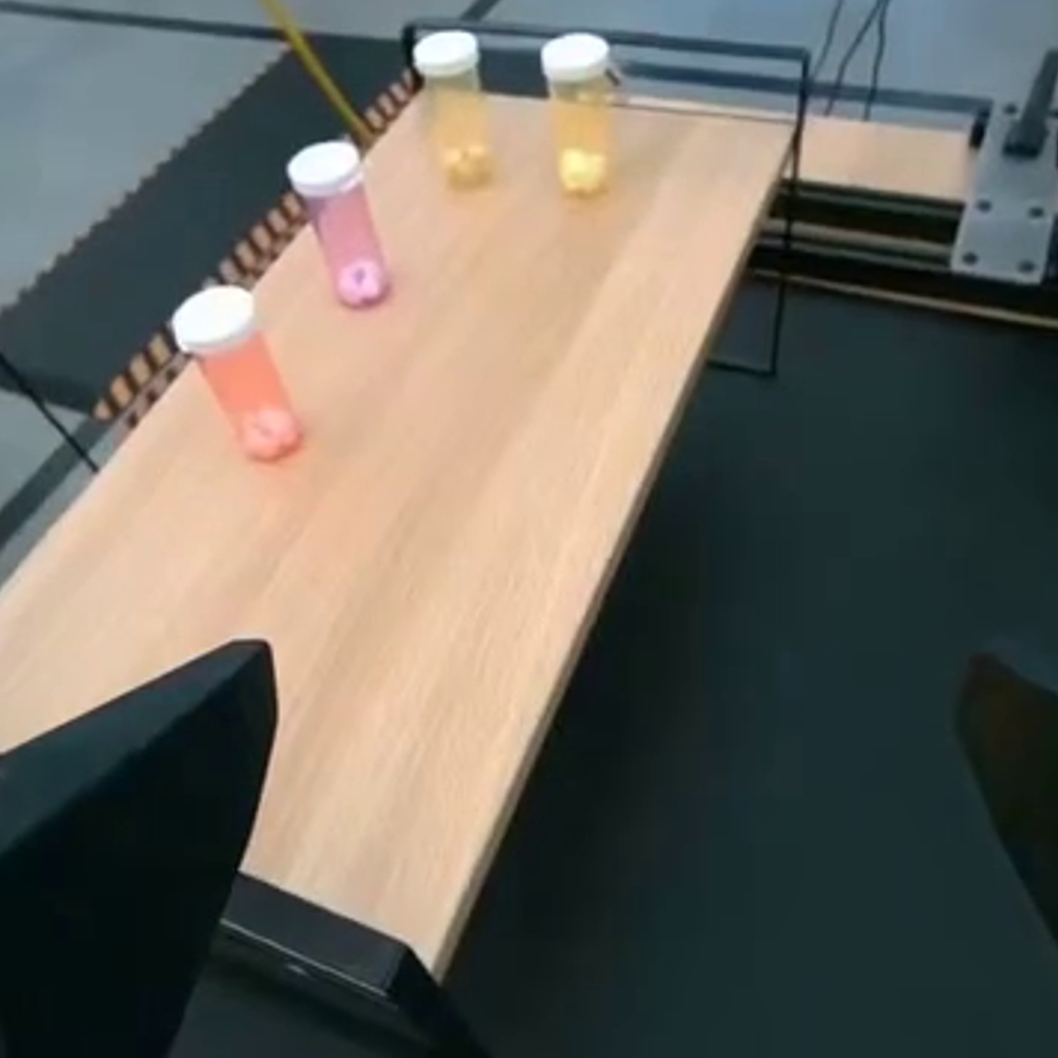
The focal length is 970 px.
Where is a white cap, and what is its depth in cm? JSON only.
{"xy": [572, 52], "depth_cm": 38.9}
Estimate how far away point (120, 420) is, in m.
1.878
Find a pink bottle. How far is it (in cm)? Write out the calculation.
Position in the image: (322, 170)
Edge pixels: (318, 143), (358, 308)
Apparent span = √((358 - 318)² + (308 - 143)²) = 170 px
True span ≈ 6.5 cm
Depth = focal length × true span / apparent span = 970 × 6.5 / 170 = 37.1 cm
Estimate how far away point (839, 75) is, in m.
2.309
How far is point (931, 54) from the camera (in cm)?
234.3
